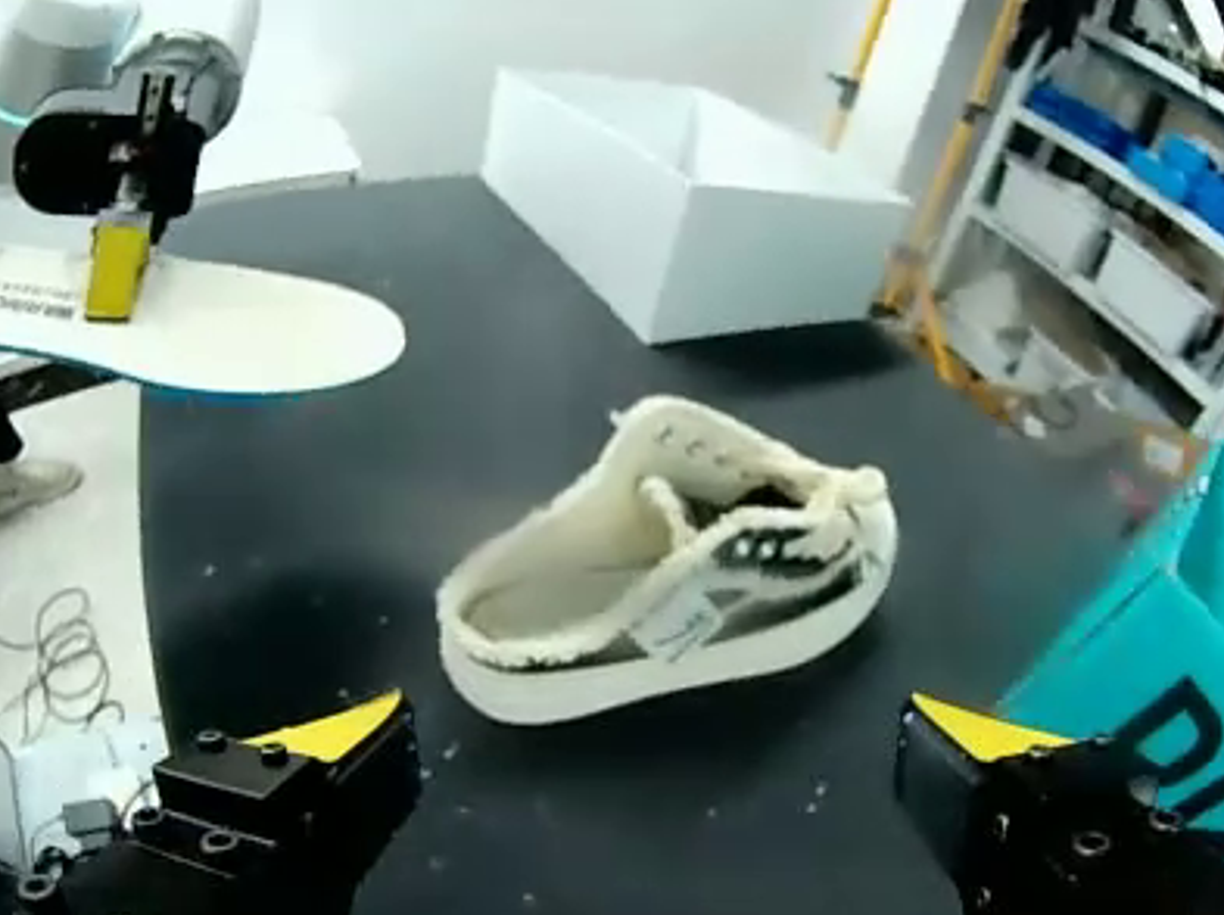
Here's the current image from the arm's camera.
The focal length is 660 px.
Planning a pinch grasp on the sneaker at (x=711, y=558): how wide is it? Give it in inches.
5.2 inches
How far does the sneaker at (x=711, y=558) lie from the point of view of this shot? Give it in inches.
10.2 inches
